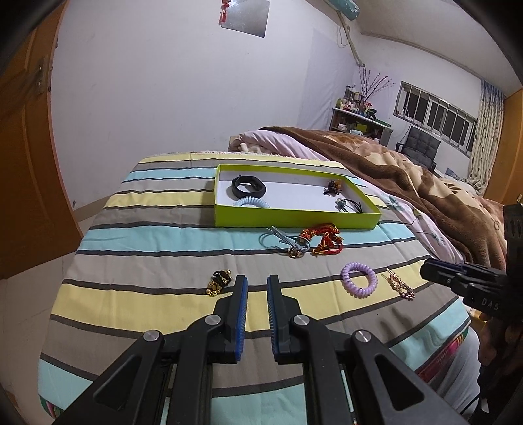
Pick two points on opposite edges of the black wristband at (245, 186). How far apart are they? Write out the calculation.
True size ≈ 5.8 cm
Edge pixels: (231, 187), (265, 186)
Apparent size = √((265 − 231)² + (187 − 186)²) = 34 px
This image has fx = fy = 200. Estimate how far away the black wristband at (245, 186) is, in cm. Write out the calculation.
Depth = focal length × true size / apparent size = 200 × 5.8 / 34 = 34.1 cm
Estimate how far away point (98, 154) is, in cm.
85.5
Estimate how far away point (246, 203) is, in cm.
32.0
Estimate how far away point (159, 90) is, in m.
0.887
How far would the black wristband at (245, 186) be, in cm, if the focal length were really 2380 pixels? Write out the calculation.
Depth = focal length × true size / apparent size = 2380 × 5.8 / 34 = 406.0 cm
